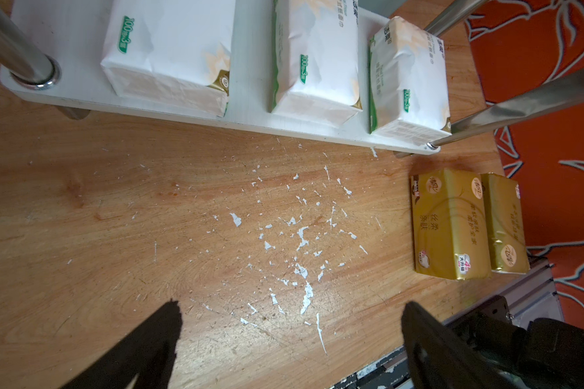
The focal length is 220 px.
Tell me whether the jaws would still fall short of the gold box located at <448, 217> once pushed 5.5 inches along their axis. yes
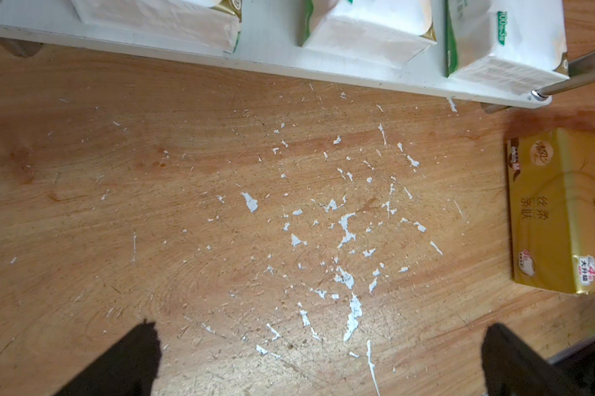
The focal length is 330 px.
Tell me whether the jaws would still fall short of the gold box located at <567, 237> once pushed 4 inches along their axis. yes
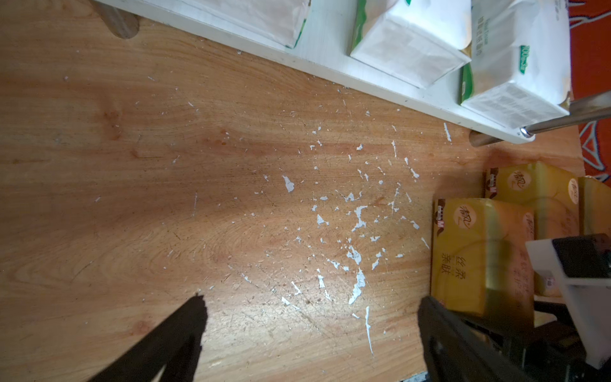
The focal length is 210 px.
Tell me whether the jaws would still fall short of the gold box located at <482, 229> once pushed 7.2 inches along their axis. no
